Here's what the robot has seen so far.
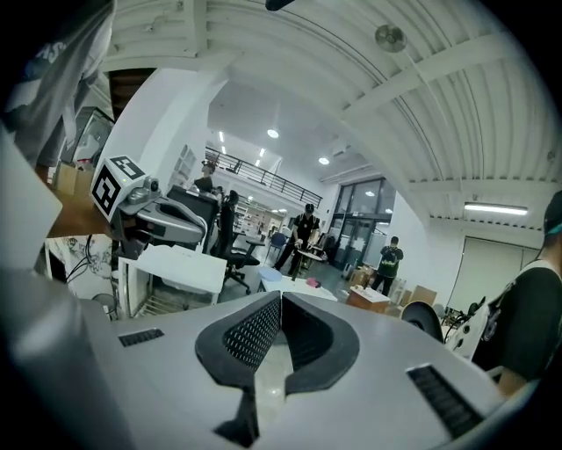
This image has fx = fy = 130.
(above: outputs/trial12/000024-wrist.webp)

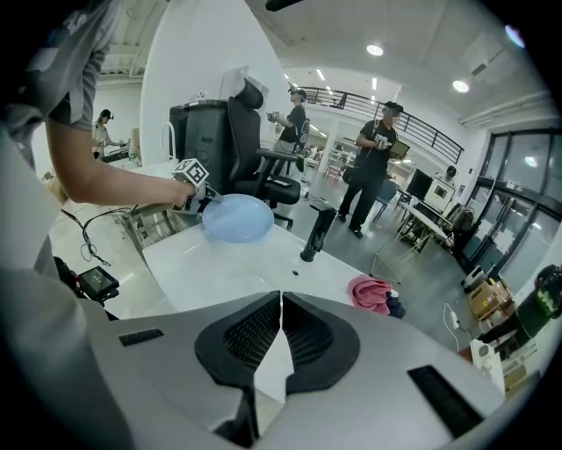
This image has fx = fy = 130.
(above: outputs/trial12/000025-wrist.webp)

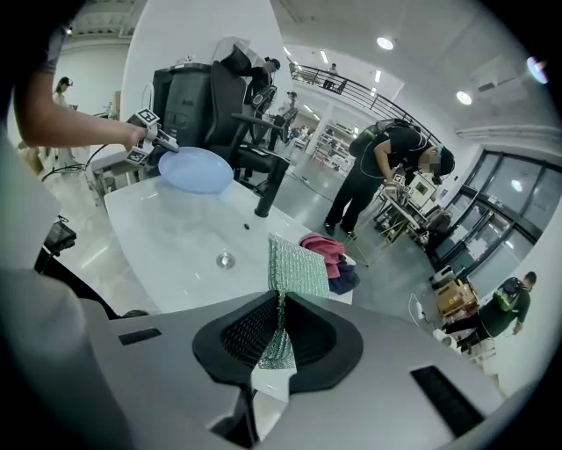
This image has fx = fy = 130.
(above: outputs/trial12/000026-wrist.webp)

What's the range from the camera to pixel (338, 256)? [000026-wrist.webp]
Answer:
34 cm
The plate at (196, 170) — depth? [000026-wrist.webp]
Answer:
40 cm
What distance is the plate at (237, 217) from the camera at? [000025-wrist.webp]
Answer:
48 cm
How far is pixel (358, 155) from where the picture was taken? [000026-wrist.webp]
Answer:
105 cm
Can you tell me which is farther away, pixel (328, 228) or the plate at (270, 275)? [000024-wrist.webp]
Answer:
pixel (328, 228)
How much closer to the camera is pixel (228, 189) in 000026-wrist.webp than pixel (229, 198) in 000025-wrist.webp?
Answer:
8 cm
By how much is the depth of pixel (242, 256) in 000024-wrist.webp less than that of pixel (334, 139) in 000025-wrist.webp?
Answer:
309 cm
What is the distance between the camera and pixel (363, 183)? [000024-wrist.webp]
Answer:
594 cm
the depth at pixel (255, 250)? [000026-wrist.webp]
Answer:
33 cm
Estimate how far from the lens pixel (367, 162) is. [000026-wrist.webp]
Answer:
99 cm
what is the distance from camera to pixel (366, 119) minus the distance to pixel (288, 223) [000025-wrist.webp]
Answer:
224 cm
